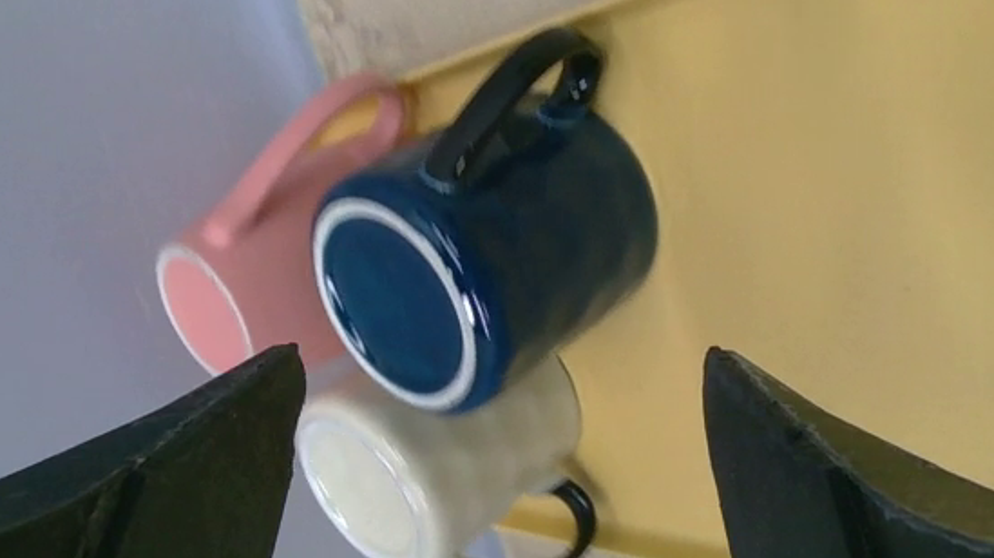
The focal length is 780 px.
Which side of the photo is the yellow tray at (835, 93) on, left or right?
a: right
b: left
a
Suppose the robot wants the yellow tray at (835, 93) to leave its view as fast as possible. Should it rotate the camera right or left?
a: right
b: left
b
